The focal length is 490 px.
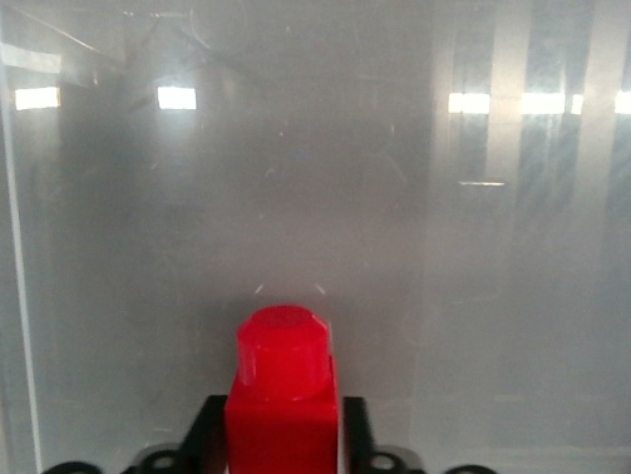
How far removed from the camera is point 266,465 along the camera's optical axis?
128 mm

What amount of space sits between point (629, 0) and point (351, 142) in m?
0.09

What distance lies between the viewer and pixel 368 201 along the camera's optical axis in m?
0.15

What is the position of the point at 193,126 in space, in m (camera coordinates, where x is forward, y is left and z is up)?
(0.145, 0.036, 0.033)

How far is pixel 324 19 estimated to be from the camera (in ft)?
0.45

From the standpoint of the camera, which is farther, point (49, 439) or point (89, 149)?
point (49, 439)

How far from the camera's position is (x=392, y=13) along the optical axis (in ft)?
0.45

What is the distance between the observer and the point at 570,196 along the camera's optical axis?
0.15 metres

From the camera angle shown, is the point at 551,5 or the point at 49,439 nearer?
the point at 551,5

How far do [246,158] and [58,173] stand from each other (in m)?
0.06

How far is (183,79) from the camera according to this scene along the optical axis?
142mm

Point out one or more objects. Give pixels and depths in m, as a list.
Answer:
- red block [282, 435]: 0.126 m

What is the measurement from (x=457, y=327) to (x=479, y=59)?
3.25 inches

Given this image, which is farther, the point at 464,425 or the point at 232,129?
the point at 464,425

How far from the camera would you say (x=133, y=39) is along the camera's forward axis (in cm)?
14.1

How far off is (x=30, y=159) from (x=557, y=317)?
175 mm

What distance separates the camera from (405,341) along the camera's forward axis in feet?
0.52

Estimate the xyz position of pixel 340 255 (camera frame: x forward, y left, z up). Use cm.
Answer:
(15.2, -0.8, -0.6)
